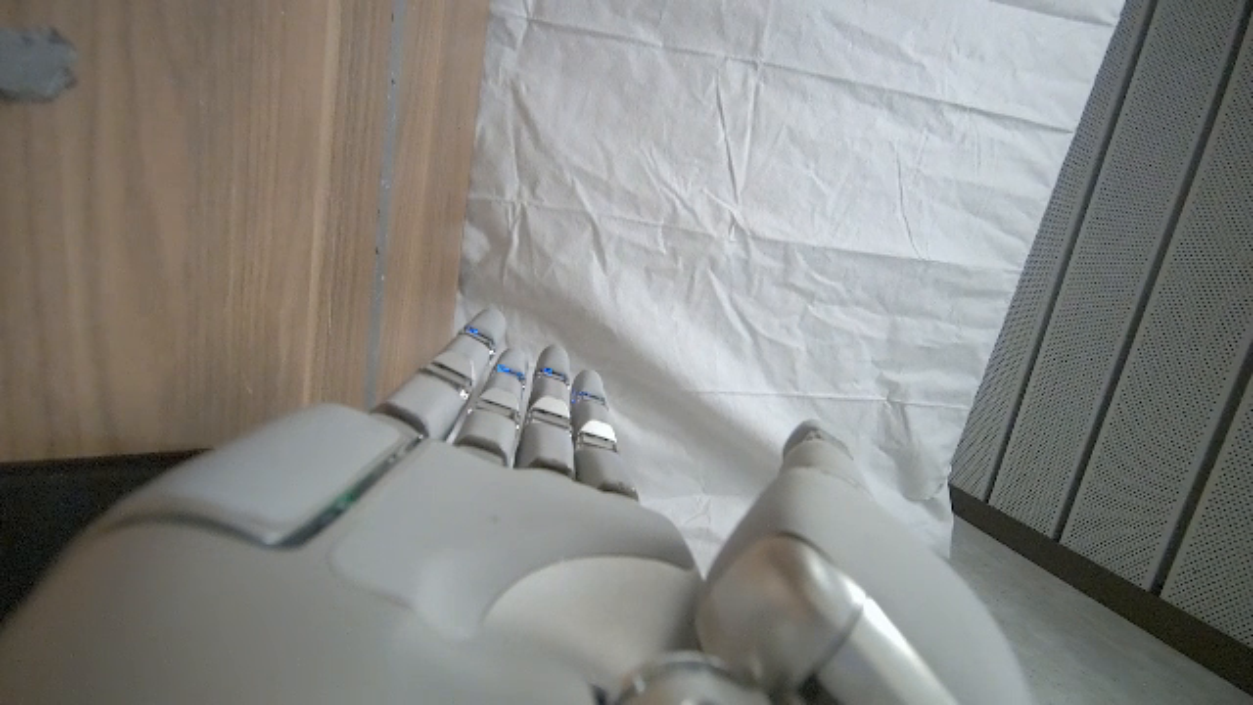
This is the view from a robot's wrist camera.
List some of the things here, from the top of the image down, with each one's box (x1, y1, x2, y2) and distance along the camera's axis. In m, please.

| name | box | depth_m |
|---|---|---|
| gray perforated panel | [951, 0, 1151, 499] | 1.408 |
| white cloth sheet | [458, 0, 1122, 566] | 0.597 |
| wooden panel | [376, 0, 487, 398] | 0.377 |
| wooden panel | [0, 0, 390, 460] | 0.153 |

